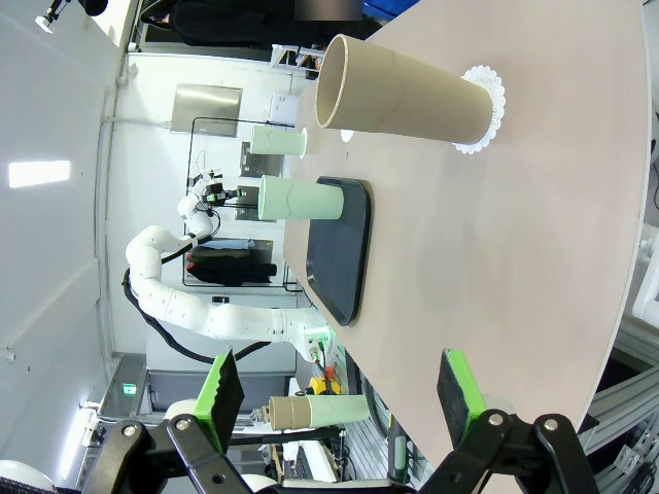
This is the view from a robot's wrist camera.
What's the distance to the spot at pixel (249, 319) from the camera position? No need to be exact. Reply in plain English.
It's roughly 1.1 m from the lens.
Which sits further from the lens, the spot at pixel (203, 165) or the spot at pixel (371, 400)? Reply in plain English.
The farther one is the spot at pixel (203, 165).
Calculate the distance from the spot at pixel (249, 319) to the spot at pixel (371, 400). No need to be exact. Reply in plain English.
It's about 0.5 m.
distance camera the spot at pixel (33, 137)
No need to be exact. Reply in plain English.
2.0 m from the camera.
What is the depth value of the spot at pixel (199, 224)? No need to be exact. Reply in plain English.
Roughly 1.4 m.
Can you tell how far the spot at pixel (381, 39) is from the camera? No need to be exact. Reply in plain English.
The depth is 0.6 m.
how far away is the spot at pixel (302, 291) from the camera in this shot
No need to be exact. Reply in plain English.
That's 4.6 m.
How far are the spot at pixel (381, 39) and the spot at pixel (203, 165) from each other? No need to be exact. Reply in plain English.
roughly 4.0 m
